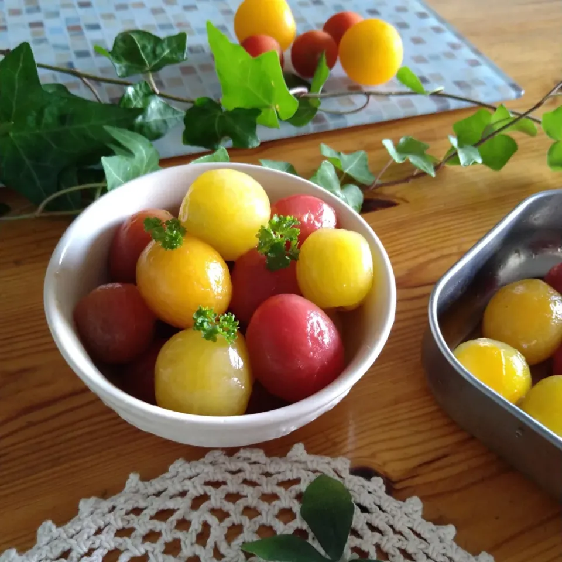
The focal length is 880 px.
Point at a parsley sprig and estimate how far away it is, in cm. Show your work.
Pixel: (279, 242)
Edges: (274, 270), (283, 216)
Apparent size = sqrt((283 - 274)^2 + (270 - 216)^2) = 55 px
Physical size ≈ 1.8 cm
Distance = focal length * physical size / apparent size = 880 * 1.8 / 55 = 28.8 cm
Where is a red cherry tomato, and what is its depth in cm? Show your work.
Pixel: (294, 347)
Edges: (271, 297), (314, 393)
Apparent size = sqrt((314 - 271)^2 + (393 - 297)^2) = 105 px
Physical size ≈ 3.4 cm
Distance = focal length * physical size / apparent size = 880 * 3.4 / 105 = 28.5 cm
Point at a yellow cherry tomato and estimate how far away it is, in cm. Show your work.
Pixel: (204, 375)
Edges: (154, 368), (252, 382)
Apparent size = sqrt((252 - 154)^2 + (382 - 368)^2) = 99 px
Physical size ≈ 3.1 cm
Distance = focal length * physical size / apparent size = 880 * 3.1 / 99 = 27.6 cm
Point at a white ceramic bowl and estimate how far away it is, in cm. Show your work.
Pixel: (91, 274)
Edges: (50, 265), (377, 353)
Apparent size = sqrt((377 - 50)^2 + (353 - 265)^2) = 339 px
Physical size ≈ 11.4 cm
Distance = focal length * physical size / apparent size = 880 * 11.4 / 339 = 29.6 cm
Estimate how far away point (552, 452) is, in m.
0.29
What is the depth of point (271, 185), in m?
0.34
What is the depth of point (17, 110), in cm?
35.5
